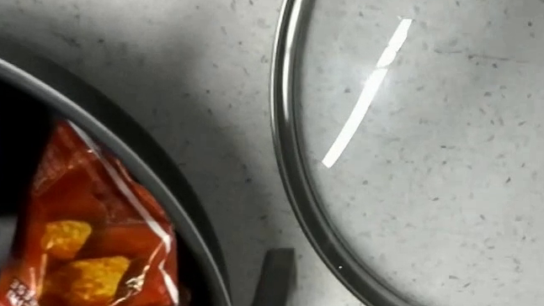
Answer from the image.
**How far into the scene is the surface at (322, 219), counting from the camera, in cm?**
29.5 cm

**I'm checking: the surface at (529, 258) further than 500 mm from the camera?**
No

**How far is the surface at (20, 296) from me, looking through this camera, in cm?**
26.3 cm

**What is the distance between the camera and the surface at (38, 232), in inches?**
10.3 in

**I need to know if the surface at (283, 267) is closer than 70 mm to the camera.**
No

